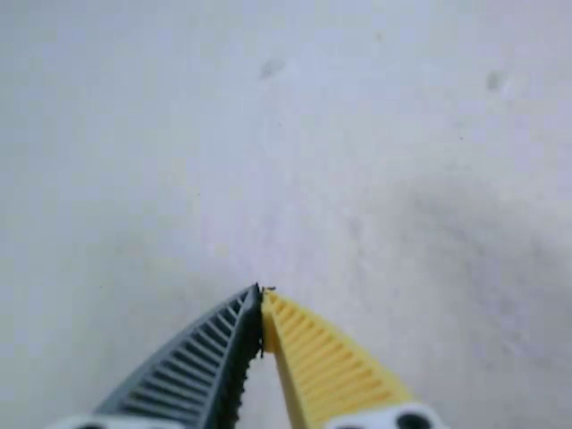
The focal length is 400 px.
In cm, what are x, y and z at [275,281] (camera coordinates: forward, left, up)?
(19.1, 0.5, -3.1)

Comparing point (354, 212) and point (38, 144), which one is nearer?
point (354, 212)

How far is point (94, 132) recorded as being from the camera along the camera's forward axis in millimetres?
262

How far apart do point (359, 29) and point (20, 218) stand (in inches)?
9.65

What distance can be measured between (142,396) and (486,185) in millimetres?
183

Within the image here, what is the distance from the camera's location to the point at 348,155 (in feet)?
0.73

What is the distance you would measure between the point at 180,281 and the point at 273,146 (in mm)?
93

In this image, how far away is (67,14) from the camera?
34.3 cm

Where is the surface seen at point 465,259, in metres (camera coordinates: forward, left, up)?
(0.183, -0.081, -0.020)

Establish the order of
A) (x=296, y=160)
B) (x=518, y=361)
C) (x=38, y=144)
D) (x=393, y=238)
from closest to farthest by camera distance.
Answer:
1. (x=518, y=361)
2. (x=393, y=238)
3. (x=296, y=160)
4. (x=38, y=144)

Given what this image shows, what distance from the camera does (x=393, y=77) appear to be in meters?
0.25

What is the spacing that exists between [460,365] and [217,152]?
166 mm

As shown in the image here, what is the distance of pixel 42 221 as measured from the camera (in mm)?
229

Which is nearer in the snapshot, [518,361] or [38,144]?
[518,361]

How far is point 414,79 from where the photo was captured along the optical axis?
0.25 m

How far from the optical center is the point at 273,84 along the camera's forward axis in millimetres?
262

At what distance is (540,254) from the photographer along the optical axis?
18.0cm

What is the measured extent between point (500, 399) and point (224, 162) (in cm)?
17.4

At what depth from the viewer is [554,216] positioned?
18.8 cm

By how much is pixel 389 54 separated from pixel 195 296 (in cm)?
19.2

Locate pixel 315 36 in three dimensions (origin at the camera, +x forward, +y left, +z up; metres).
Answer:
(0.282, -0.020, 0.125)

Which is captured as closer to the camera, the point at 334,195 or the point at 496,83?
the point at 334,195

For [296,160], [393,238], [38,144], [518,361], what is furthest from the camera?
[38,144]
